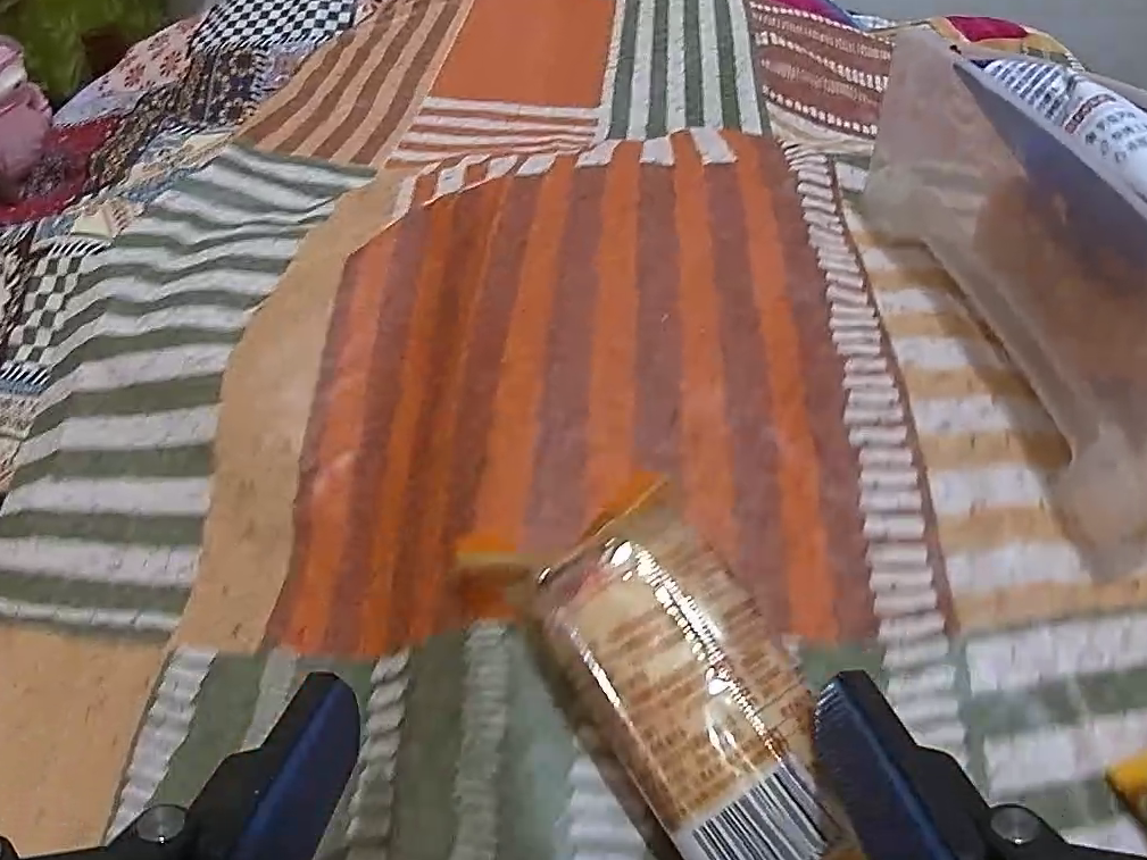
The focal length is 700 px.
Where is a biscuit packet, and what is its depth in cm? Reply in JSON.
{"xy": [674, 667], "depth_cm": 12.4}
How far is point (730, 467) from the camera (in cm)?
16.9
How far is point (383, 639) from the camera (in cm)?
17.1
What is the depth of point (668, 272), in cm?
20.5
